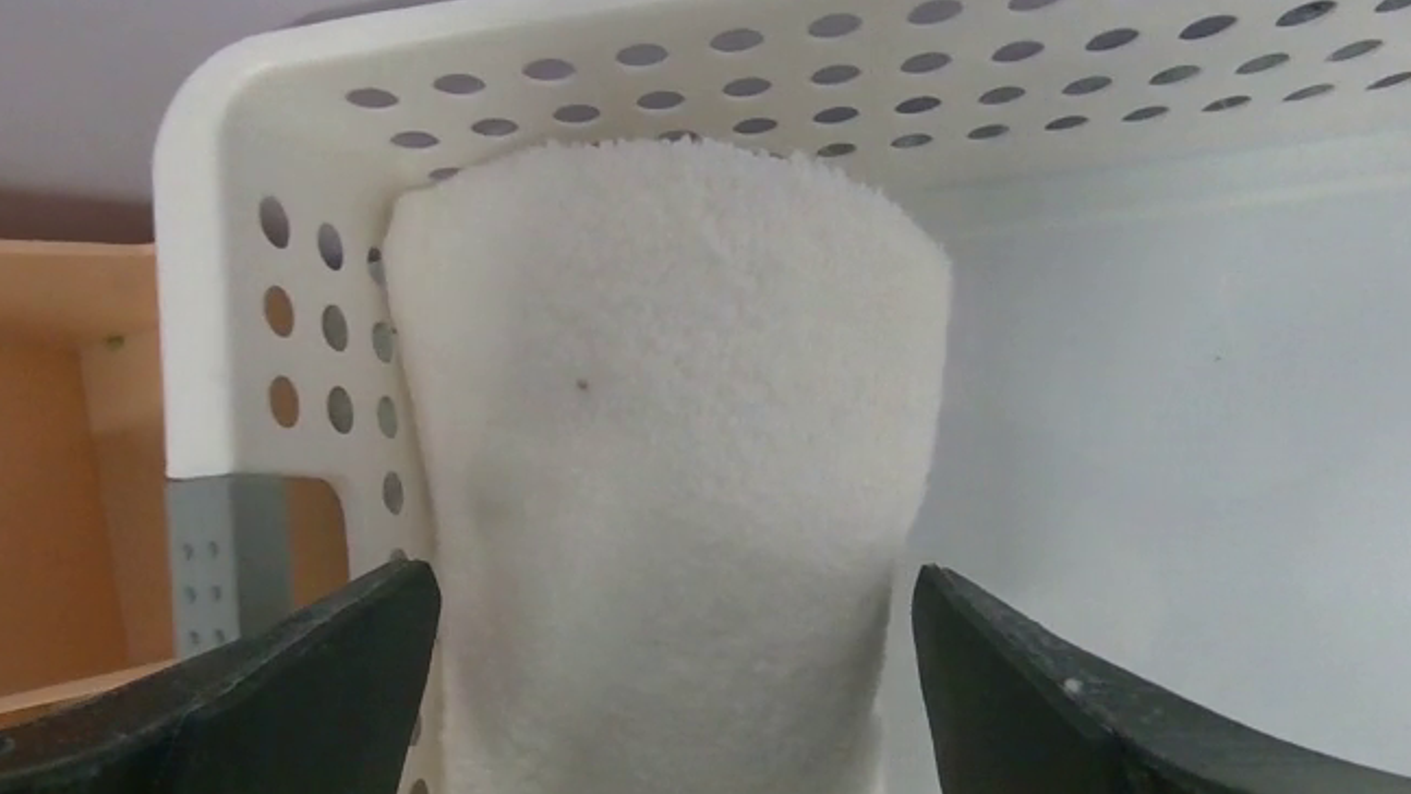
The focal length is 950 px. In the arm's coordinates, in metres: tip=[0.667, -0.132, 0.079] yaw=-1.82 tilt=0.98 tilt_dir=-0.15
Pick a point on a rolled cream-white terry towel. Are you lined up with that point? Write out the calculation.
Rolled cream-white terry towel: pixel (661, 378)
Going straight down, the gripper lands at: (672, 580)
Offset right in the image ≈ -0.001 m
Offset up in the image ≈ 0.031 m
Image right, in the arm's axes = (cos(yaw), sin(yaw)) = (cos(-1.82), sin(-1.82)) = (-0.247, -0.969)
Image up, in the arm's axes = (-sin(yaw), cos(yaw)) = (0.969, -0.247)
Move = offset right · image right + offset up · image up = -0.001 · (-0.247, -0.969) + 0.031 · (0.969, -0.247) = (0.030, -0.007) m
New position = tip + move = (0.667, -0.132) + (0.030, -0.007) = (0.697, -0.139) m
Distance to move = √(0.030² + (-0.007)²) = 0.031 m
Lined up (within 0.02 m)? 0.031 ≥ 0.02, so no
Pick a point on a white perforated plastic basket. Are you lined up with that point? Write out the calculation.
White perforated plastic basket: pixel (203, 158)
Going straight down, the gripper lands at: (672, 580)
Offset right in the image ≈ -0.068 m
Offset up in the image ≈ 0.062 m
Image right, in the arm's axes = (cos(yaw), sin(yaw)) = (cos(-1.82), sin(-1.82)) = (-0.247, -0.969)
Image up, in the arm's axes = (-sin(yaw), cos(yaw)) = (0.969, -0.247)
Move = offset right · image right + offset up · image up = -0.068 · (-0.247, -0.969) + 0.062 · (0.969, -0.247) = (0.077, 0.051) m
New position = tip + move = (0.667, -0.132) + (0.077, 0.051) = (0.744, -0.081) m
Distance to move = √(0.077² + 0.051²) = 0.092 m
Lined up (within 0.02 m)? 0.092 ≥ 0.02, so no
